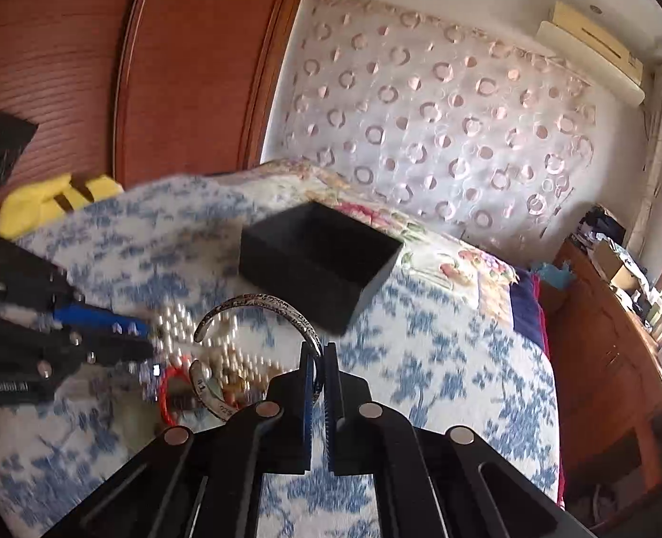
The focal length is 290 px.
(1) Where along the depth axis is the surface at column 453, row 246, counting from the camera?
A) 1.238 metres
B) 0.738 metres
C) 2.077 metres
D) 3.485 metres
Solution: A
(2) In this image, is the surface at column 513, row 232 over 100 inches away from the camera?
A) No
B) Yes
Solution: A
